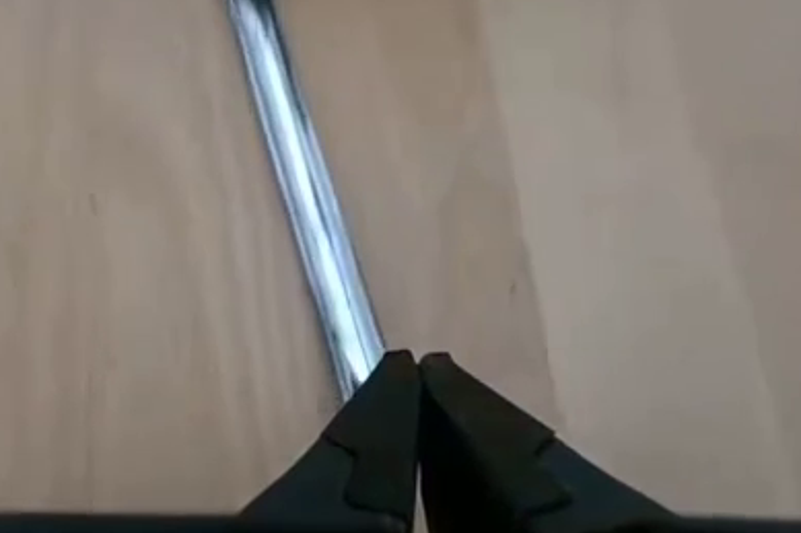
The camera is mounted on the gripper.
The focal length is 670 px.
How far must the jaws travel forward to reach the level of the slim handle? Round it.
3 centimeters
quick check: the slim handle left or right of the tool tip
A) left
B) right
A) left
